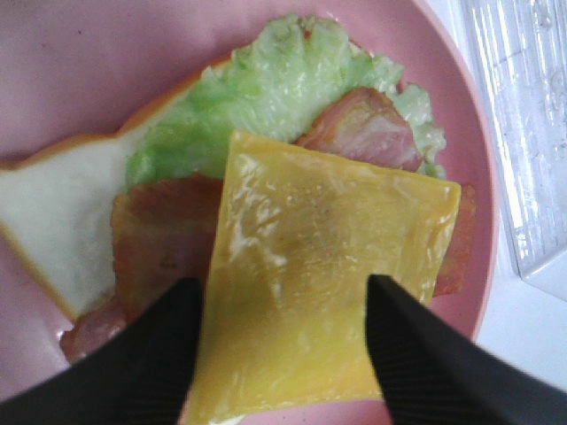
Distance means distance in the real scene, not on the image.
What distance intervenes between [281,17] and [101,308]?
0.098 m

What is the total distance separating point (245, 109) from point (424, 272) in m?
0.081

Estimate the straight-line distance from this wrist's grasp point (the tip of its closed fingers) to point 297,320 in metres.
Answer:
0.010

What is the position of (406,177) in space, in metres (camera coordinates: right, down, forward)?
(0.040, -0.005, 0.142)

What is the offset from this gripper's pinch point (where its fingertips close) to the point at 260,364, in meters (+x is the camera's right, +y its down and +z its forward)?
(-0.006, 0.017, 0.003)

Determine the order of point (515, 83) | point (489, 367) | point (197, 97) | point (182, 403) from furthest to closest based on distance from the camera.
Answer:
point (515, 83), point (197, 97), point (182, 403), point (489, 367)

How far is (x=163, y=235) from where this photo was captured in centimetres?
11.8

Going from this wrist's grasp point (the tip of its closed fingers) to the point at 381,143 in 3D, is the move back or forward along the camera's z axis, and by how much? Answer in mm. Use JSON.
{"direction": "forward", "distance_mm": 27}

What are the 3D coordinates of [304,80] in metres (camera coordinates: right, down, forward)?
(0.007, -0.035, 0.136)

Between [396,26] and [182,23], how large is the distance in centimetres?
7.2

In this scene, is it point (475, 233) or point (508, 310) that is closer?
point (475, 233)

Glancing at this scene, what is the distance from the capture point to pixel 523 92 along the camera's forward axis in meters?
0.217

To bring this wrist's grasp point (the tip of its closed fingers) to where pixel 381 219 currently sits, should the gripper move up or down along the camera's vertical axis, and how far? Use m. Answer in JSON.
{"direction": "up", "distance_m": 0.023}

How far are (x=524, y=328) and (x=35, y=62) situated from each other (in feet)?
0.854

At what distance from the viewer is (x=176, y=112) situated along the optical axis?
0.401 feet

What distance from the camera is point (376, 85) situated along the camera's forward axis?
0.148m

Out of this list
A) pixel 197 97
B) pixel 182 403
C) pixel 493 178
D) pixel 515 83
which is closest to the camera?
pixel 182 403

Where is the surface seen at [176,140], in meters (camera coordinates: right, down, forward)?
(-0.029, -0.015, 0.122)

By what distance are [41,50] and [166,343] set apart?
0.086m

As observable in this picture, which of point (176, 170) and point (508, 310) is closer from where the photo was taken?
point (176, 170)

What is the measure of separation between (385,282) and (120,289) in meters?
0.070

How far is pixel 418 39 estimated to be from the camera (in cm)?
15.3

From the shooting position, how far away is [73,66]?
0.124m

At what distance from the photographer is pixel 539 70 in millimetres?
220

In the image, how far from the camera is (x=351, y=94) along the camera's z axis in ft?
0.464

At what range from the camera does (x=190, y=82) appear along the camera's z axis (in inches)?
4.96
